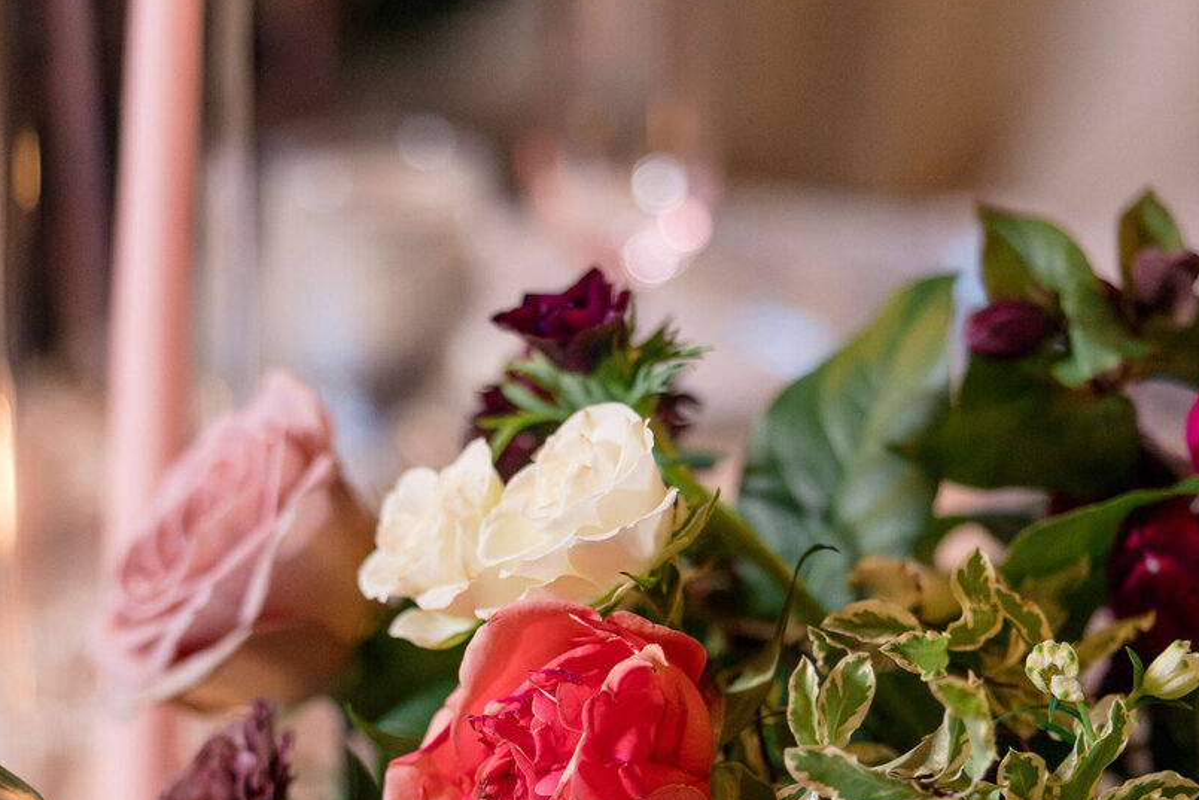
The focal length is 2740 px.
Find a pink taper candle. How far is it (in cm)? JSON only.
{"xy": [154, 212], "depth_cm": 60.9}
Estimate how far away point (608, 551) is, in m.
0.46
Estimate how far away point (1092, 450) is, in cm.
53.5
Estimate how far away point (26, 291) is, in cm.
66.0
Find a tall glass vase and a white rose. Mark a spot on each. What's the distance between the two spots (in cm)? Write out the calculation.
Tall glass vase: pixel (76, 116), depth ≈ 65.0 cm
White rose: pixel (523, 528), depth ≈ 46.3 cm
Difference in the image plane ≈ 15.1 cm
Depth difference = 65.0 − 46.3 = 18.7 cm
Straight-line distance = √(difference in the image plane² + depth difference²) = √(15.1² + 18.7²) = 24.0 cm
